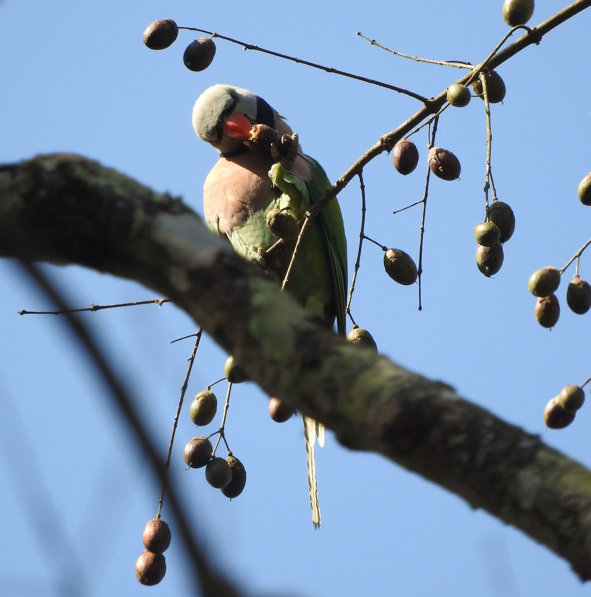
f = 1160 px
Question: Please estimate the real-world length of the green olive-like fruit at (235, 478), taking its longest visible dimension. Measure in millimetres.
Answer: 23 mm

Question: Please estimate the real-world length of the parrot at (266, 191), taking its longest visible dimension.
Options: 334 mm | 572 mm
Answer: 334 mm

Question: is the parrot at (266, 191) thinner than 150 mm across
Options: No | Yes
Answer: Yes

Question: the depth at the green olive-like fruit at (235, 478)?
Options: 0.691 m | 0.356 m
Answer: 0.691 m

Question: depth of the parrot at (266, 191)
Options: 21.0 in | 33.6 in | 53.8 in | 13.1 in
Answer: 33.6 in

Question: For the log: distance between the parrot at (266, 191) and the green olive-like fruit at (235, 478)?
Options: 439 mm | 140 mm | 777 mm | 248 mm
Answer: 248 mm

